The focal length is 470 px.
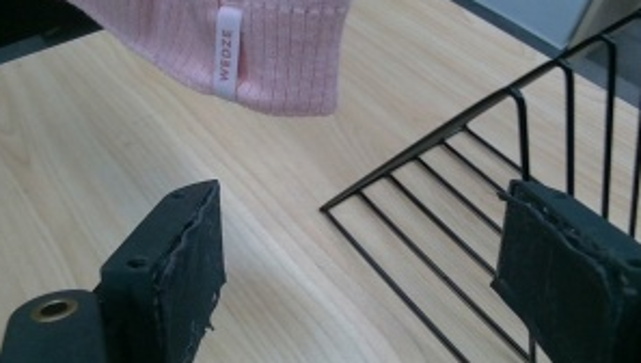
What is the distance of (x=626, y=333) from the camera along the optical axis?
66 mm

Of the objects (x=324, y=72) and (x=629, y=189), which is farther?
(x=629, y=189)

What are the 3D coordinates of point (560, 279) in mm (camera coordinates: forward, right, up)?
(77, 40, -16)

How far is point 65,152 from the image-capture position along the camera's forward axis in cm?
37.4

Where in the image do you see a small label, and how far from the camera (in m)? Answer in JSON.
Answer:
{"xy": [227, 52], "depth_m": 0.176}

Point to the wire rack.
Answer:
(525, 137)

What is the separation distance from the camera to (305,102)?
0.600 ft

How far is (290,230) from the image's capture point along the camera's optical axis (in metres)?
0.338

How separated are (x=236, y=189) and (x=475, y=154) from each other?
200 millimetres

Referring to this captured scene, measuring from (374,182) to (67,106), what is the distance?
0.273 meters

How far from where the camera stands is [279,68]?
0.577 ft

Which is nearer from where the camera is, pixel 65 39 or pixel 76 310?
pixel 76 310

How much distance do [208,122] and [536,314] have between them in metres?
0.355

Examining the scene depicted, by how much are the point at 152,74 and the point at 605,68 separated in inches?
59.00

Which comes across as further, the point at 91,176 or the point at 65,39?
the point at 65,39

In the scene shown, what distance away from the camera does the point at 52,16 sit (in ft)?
4.429

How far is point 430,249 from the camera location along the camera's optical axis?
33.3cm

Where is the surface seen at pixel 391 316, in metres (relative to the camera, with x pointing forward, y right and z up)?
(0.299, 0.046, -0.086)

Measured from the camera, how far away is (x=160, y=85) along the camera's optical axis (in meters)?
0.431
